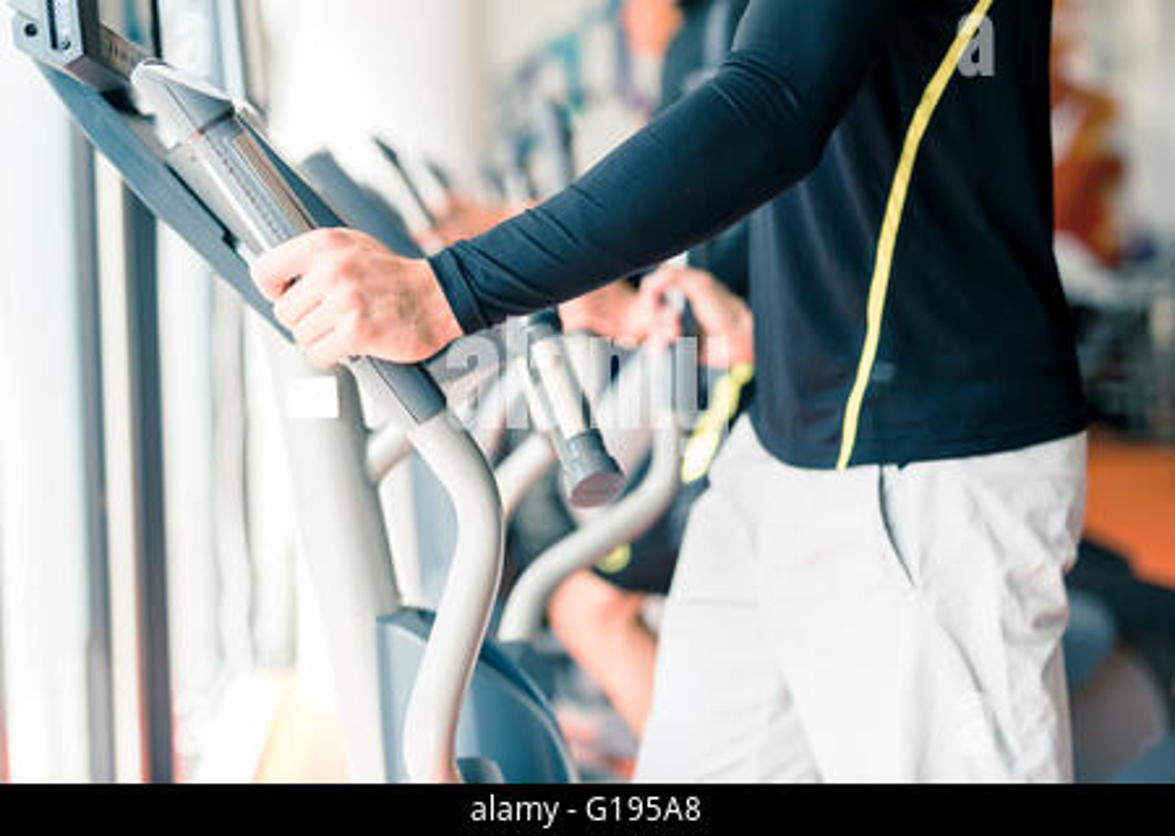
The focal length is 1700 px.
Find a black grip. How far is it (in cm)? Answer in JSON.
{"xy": [570, 429], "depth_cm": 110.0}
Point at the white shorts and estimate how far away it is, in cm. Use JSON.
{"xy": [873, 620], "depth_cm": 129.4}
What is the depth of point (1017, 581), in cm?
126.4
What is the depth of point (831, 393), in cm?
129.3
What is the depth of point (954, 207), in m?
1.237
